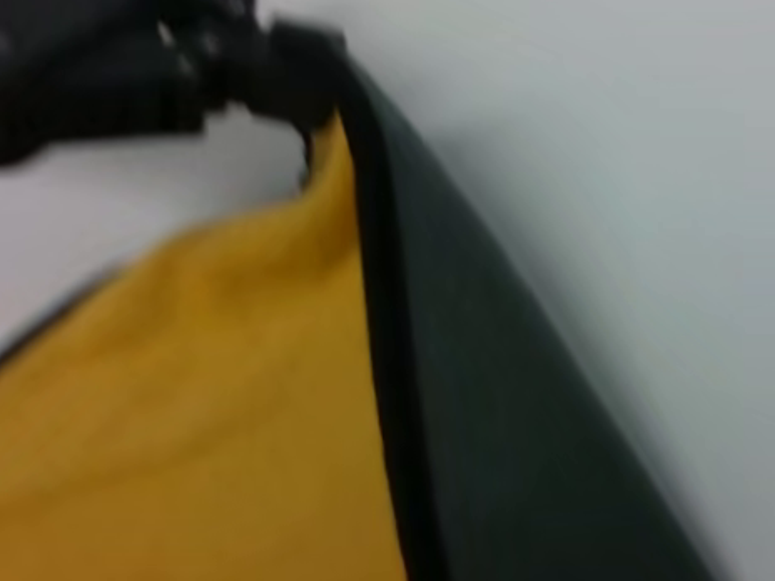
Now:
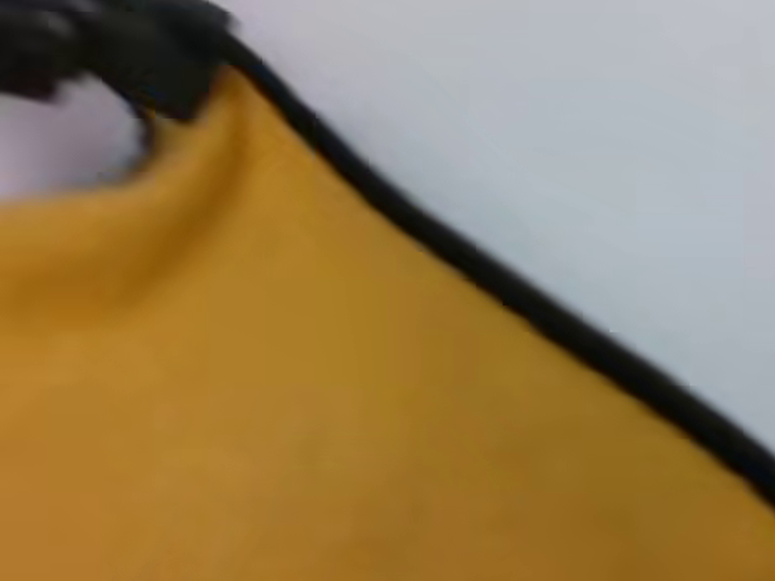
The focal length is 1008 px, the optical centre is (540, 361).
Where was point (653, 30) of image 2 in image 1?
out of view
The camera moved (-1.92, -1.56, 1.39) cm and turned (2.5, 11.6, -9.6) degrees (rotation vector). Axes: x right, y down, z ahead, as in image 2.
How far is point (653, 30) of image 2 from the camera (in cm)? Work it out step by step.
Match in image 1: out of view, so can't triangulate
Depth by eye ~ 24.5 cm
